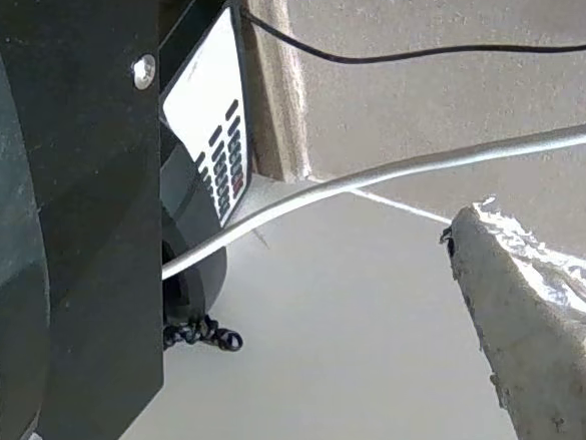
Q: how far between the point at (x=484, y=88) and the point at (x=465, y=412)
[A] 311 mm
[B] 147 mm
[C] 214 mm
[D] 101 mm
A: C
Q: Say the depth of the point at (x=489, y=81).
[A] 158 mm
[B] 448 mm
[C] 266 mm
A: B
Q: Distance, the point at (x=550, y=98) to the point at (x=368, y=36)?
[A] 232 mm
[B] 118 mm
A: B
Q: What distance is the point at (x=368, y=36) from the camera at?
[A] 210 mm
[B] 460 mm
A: B
